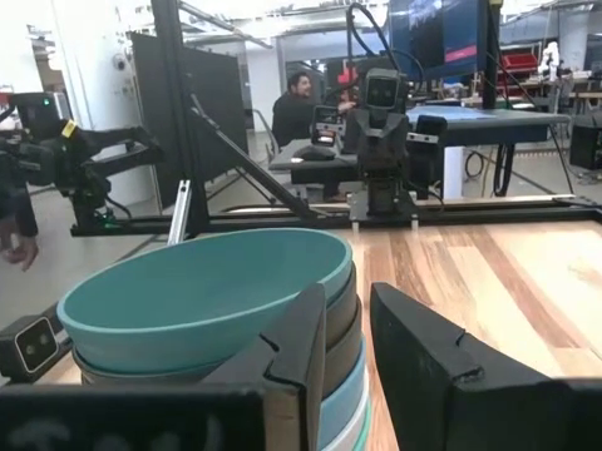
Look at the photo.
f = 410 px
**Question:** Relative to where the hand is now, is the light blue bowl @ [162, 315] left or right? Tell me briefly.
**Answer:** Left for the light blue bowl @ [162, 315].

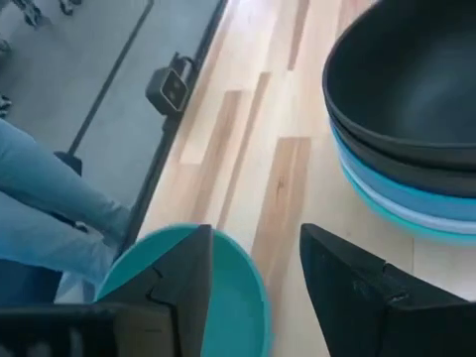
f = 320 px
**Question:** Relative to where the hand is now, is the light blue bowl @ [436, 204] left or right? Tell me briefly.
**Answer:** Right for the light blue bowl @ [436, 204].

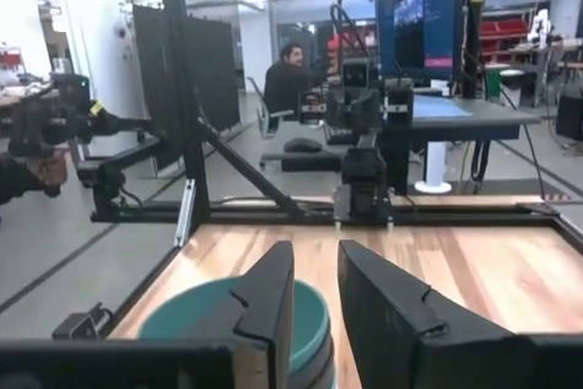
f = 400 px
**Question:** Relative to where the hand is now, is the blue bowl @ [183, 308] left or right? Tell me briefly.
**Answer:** Left for the blue bowl @ [183, 308].

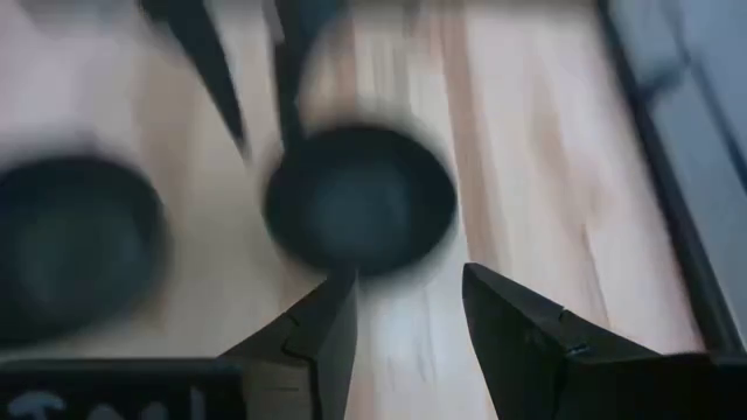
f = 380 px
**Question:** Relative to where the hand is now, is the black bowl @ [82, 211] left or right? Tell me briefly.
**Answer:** Left for the black bowl @ [82, 211].

